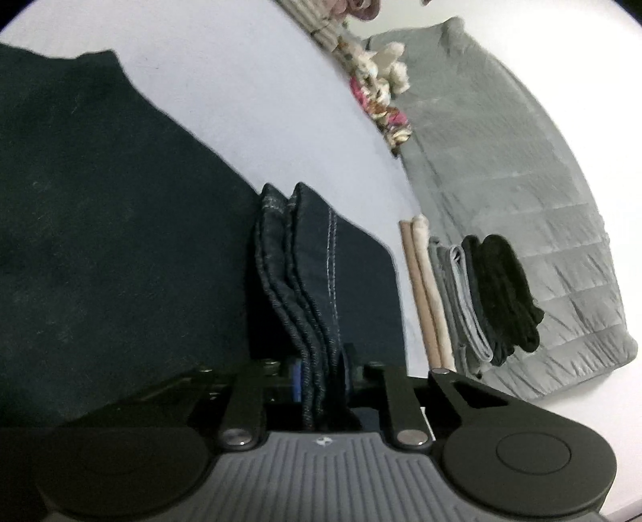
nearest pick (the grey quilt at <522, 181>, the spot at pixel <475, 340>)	the spot at pixel <475, 340>
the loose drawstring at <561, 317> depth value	no loose drawstring in this image
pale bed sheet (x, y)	<241, 80>
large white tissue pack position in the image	not in frame
